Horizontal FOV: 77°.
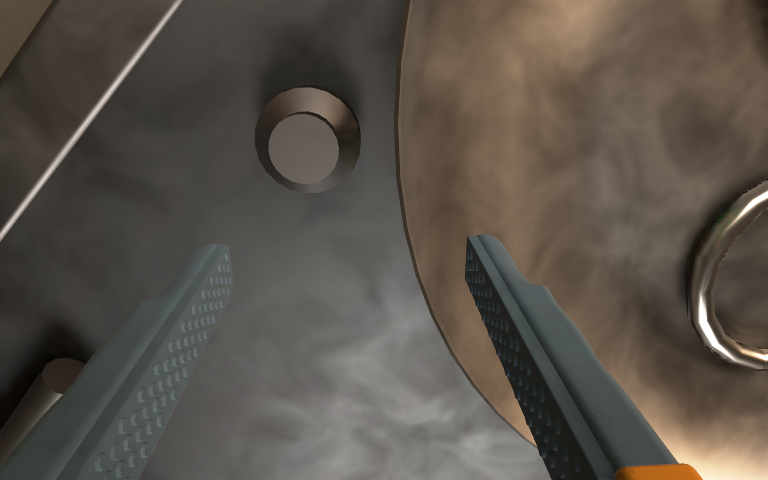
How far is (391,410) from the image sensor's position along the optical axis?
1.055 feet

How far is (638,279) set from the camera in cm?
28.2

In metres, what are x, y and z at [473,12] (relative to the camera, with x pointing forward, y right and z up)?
(0.203, 0.038, 0.096)

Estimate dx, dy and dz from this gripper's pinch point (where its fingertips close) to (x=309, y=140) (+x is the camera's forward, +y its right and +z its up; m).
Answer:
(0.051, -0.022, 0.053)

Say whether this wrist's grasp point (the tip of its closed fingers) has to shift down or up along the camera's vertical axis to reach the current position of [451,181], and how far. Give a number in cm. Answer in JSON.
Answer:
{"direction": "up", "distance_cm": 3.5}

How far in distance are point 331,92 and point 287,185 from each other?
51 millimetres

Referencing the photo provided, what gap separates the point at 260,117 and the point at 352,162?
4.9 cm

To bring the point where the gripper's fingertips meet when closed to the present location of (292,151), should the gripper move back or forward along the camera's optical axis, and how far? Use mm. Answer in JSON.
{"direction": "forward", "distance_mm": 52}

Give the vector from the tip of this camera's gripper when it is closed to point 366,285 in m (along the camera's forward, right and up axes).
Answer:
(0.118, 0.002, -0.019)

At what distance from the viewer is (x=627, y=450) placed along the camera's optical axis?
0.256 feet

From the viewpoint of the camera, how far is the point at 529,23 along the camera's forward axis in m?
0.215

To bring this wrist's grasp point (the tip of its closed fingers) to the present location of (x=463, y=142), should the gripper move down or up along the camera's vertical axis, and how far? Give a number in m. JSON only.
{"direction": "up", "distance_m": 0.053}

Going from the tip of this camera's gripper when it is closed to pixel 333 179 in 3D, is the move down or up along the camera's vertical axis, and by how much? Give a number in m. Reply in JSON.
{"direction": "up", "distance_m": 0.038}

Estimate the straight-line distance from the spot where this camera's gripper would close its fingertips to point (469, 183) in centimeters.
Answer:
9.1

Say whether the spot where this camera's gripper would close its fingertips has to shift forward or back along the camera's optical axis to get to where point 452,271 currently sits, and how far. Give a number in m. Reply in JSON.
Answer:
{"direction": "forward", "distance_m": 0.075}

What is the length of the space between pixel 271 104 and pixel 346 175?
0.049 metres

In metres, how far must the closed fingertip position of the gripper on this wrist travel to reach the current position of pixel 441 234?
0.079

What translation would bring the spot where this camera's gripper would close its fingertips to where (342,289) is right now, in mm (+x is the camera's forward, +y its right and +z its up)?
(118, -13, -22)

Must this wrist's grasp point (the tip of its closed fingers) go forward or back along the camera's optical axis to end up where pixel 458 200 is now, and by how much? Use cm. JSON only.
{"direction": "forward", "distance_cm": 6.6}

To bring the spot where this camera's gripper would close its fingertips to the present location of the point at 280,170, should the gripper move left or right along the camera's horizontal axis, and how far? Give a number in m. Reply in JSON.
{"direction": "left", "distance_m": 0.036}
